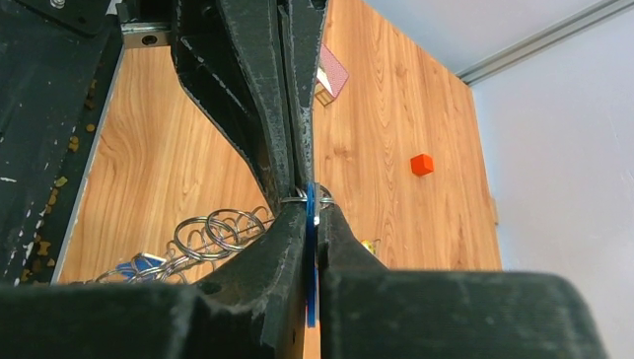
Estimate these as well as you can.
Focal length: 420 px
(1) What is the depth value of the point at (543, 86)? Round it.
Solution: roughly 83 cm
(2) What is the depth value of the point at (445, 160)? Round it.
Solution: roughly 75 cm
(3) What is the depth value of the point at (474, 236)? Round it.
Solution: roughly 74 cm
(4) What is the depth value of the point at (248, 156)? Round it.
Solution: roughly 17 cm
(5) What is the depth value of the point at (586, 221)? Round it.
Solution: roughly 70 cm
